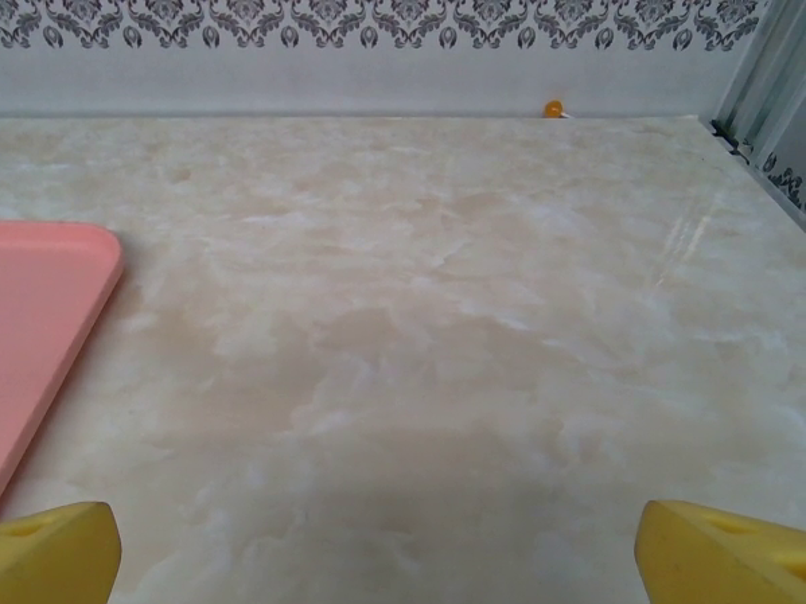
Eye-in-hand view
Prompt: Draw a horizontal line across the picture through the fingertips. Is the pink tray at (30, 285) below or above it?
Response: Above

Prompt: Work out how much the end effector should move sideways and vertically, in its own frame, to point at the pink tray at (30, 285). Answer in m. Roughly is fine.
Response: 0.17 metres left / 0.02 metres down

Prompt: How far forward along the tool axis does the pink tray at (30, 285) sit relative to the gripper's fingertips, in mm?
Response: Roughly 174 millimetres

